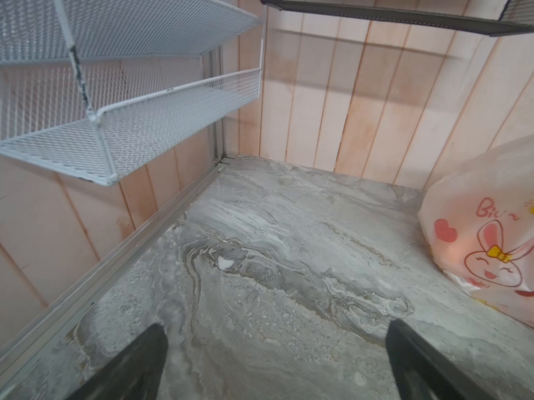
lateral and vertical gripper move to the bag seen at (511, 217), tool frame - right: 24.1 cm, down: 2.7 cm
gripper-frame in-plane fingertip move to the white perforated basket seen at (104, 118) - left: 10.4 cm, up: 7.0 cm
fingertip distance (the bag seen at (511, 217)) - 27.9 cm
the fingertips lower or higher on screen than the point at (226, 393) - higher
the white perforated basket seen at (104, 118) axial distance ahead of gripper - 8.0 cm
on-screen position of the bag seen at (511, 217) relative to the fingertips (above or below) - above
